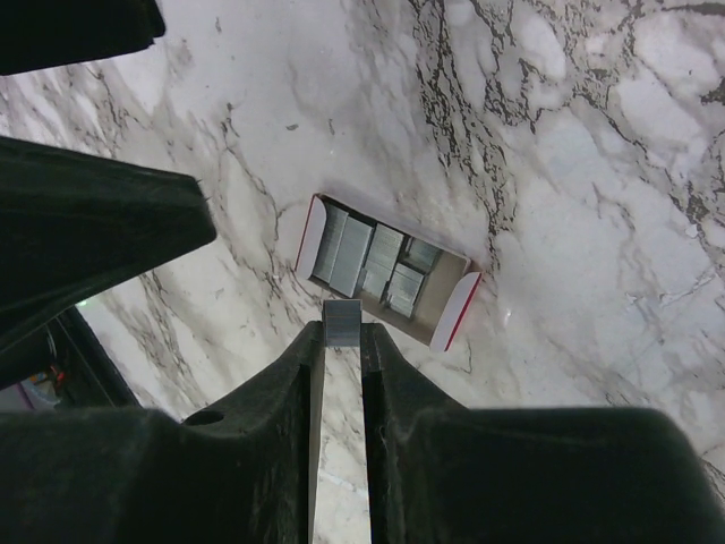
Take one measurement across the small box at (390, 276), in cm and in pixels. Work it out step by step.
Real size ~ 7.8 cm
Edge pixels: (302, 235), (464, 311)
Size in pixels = sqrt((464 - 302)**2 + (311 - 235)**2) = 179 px
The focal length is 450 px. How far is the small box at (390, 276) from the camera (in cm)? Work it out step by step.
Depth = focal length * real size / size in pixels = 450 * 7.8 / 179 = 19.6 cm
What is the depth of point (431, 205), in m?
0.17
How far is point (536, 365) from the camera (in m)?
0.17
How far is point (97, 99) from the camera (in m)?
0.24
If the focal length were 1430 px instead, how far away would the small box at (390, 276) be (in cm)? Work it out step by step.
Depth = focal length * real size / size in pixels = 1430 * 7.8 / 179 = 62.3 cm
